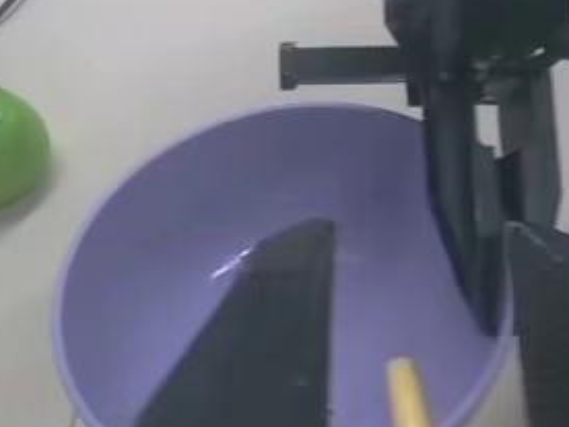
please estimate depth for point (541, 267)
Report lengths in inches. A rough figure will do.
3 inches
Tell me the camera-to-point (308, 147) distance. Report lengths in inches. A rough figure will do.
11 inches
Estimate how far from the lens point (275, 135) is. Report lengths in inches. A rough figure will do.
11 inches
